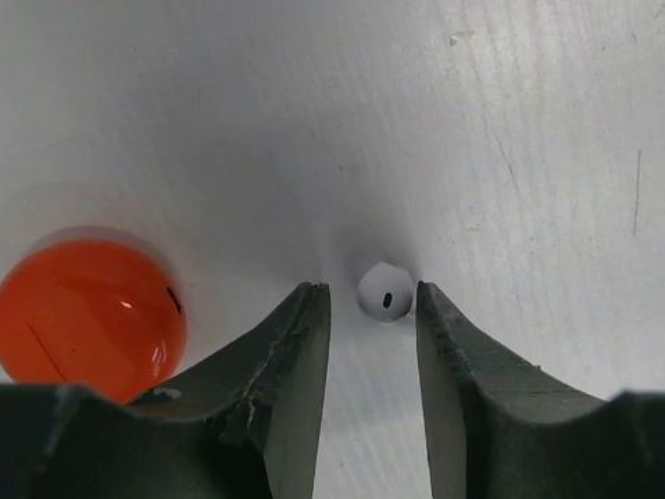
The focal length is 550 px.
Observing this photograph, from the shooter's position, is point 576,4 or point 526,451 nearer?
point 526,451

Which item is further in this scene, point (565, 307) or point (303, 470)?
point (565, 307)

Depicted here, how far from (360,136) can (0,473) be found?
117 millimetres

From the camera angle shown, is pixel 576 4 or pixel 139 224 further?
pixel 139 224

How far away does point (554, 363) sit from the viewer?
16.4cm

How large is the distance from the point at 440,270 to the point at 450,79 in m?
0.052

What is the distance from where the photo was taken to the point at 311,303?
12.3cm

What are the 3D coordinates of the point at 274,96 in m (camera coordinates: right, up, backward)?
(-0.014, 0.038, -0.136)

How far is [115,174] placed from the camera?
0.479 ft

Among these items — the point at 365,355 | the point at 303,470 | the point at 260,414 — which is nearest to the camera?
the point at 260,414

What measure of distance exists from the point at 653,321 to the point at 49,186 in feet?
0.576

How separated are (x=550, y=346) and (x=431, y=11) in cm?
10.3

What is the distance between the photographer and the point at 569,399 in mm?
70

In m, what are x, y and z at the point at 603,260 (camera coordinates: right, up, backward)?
(0.077, -0.003, -0.150)

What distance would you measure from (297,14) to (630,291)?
120mm

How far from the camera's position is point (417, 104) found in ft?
0.444

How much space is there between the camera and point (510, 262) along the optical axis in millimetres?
151

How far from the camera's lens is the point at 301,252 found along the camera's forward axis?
0.153 metres

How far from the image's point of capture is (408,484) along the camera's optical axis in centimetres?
18.5

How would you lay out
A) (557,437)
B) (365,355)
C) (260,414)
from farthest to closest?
(365,355)
(260,414)
(557,437)

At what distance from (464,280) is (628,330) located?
5.4 centimetres

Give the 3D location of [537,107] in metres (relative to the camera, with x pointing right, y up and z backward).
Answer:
(0.053, 0.036, -0.134)

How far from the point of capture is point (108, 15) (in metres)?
0.130
